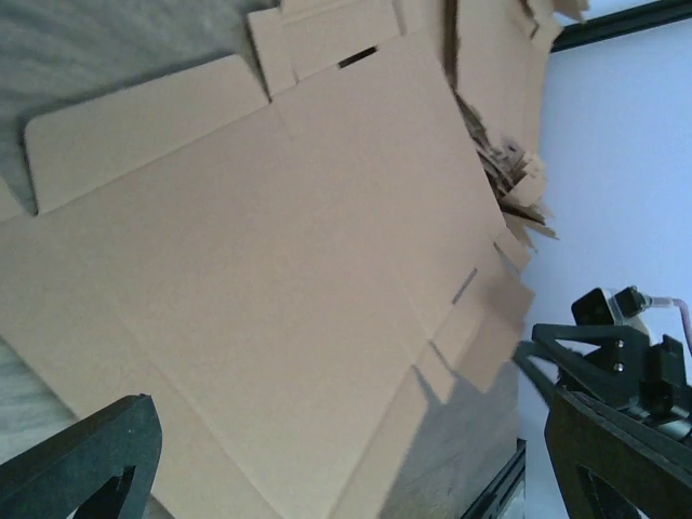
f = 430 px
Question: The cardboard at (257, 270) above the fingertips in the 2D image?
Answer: yes

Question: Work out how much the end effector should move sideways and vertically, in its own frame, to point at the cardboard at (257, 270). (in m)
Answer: 0.050m to the left and 0.027m down

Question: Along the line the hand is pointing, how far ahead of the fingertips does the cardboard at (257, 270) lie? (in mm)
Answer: 131mm

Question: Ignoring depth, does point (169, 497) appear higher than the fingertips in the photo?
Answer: no

